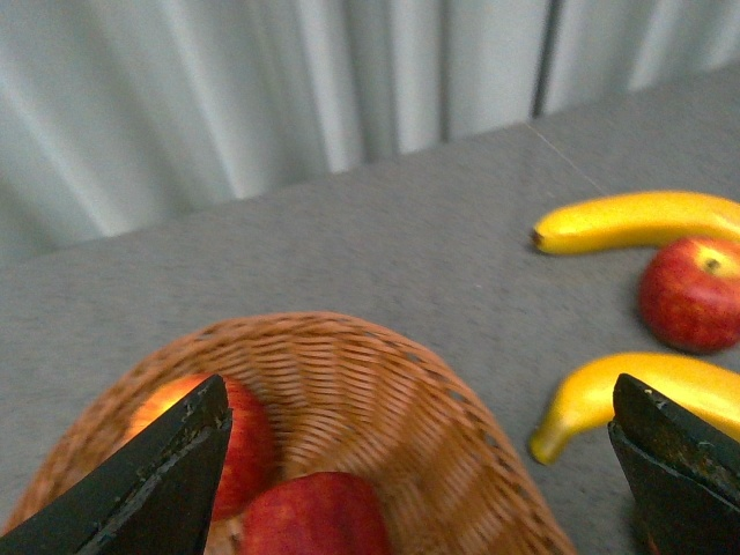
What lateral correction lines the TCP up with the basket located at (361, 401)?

0.015 metres to the left, roughly.

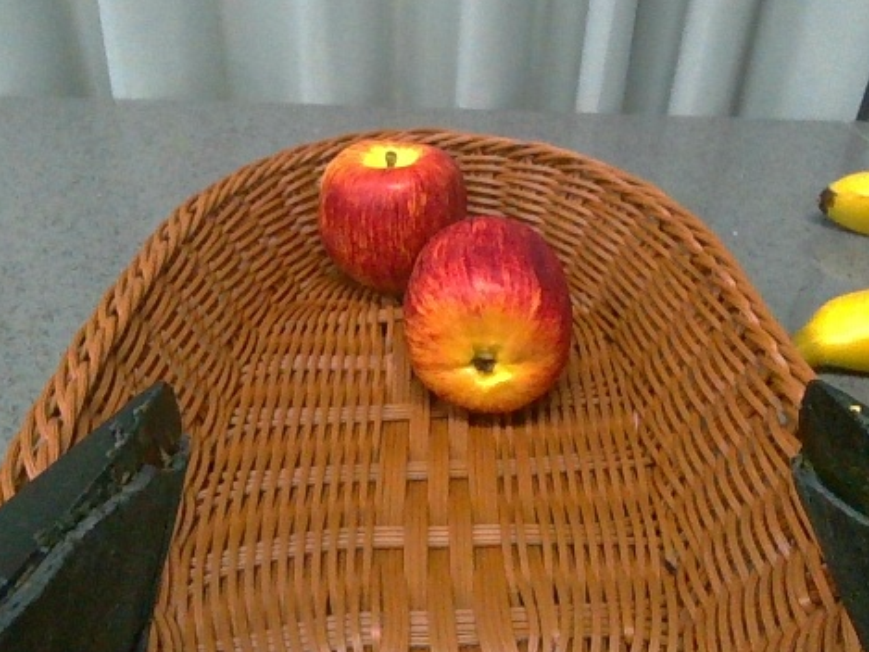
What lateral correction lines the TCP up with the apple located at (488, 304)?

0.017 metres to the right, roughly.

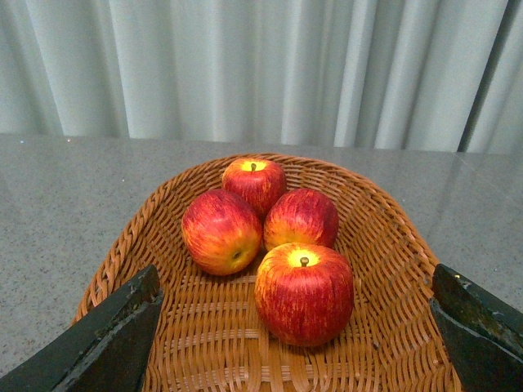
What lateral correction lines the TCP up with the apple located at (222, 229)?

0.041 metres to the left, roughly.

